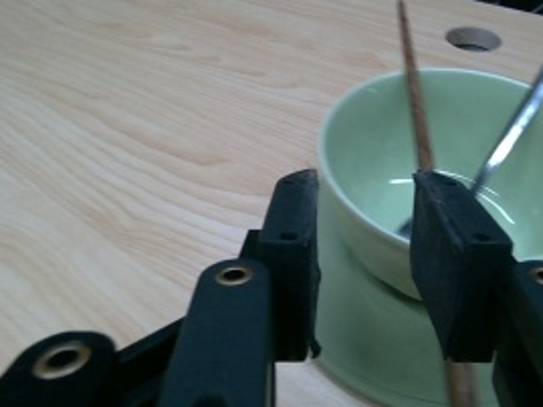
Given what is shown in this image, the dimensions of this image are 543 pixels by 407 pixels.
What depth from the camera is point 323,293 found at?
0.676 feet

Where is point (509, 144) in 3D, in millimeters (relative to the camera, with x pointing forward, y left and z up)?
(194, -113, 28)

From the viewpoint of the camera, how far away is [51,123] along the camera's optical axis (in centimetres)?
33.5

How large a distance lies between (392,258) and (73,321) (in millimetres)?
152

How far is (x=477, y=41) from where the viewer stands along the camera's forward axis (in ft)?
1.220

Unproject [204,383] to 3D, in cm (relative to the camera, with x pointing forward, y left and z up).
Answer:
(5.2, 0.7, -2.1)

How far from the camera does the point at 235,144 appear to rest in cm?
29.8

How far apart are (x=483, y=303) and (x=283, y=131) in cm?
24.2

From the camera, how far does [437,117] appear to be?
22.2 cm

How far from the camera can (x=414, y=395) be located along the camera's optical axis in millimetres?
169

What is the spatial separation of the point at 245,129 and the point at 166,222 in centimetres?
9.1

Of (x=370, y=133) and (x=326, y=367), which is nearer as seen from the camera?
(x=326, y=367)

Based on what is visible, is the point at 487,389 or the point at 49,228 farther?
the point at 49,228

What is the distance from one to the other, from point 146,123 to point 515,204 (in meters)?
0.248

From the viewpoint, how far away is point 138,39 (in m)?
0.420

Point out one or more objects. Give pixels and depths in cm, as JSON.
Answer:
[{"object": "chopstick", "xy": [416, 103], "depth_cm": 21.6}]

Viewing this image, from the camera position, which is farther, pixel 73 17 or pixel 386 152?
pixel 73 17

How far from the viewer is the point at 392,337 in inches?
7.33
